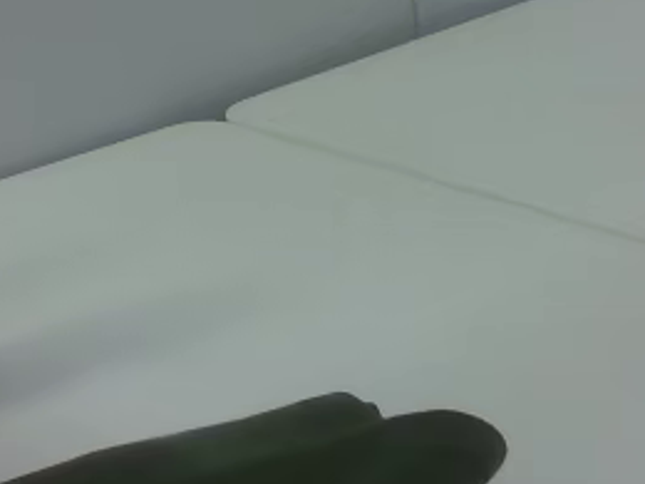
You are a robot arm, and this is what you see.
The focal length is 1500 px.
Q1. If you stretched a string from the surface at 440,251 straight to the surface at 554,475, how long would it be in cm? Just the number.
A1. 21.2

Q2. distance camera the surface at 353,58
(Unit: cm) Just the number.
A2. 104.6

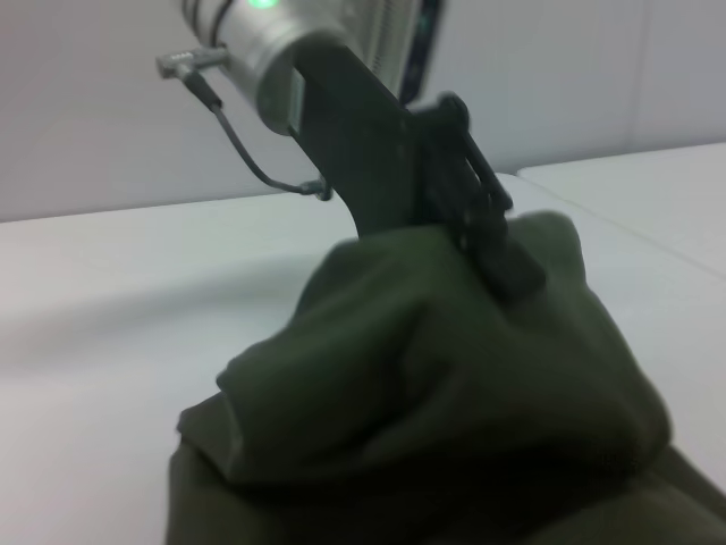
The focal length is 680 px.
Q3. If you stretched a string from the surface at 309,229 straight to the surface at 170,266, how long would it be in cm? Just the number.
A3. 14.5

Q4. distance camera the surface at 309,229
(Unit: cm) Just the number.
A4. 68.7

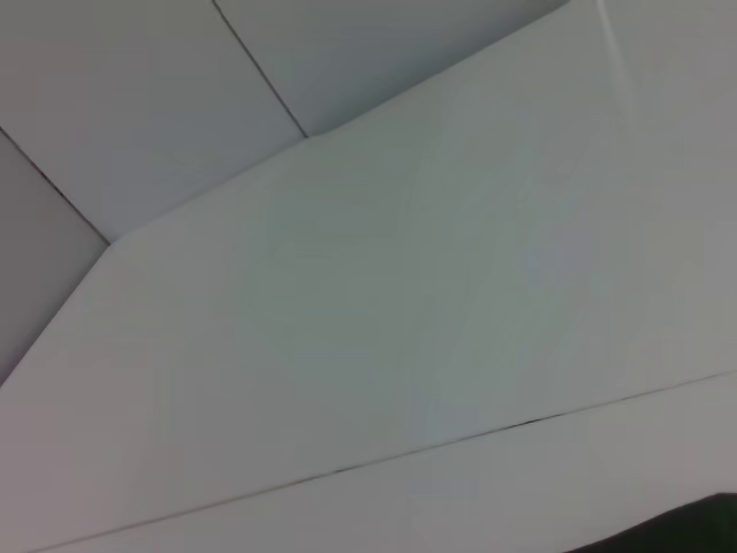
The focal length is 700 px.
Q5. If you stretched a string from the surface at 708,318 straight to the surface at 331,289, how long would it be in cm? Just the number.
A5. 31.3

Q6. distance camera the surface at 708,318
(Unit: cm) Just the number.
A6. 33.5

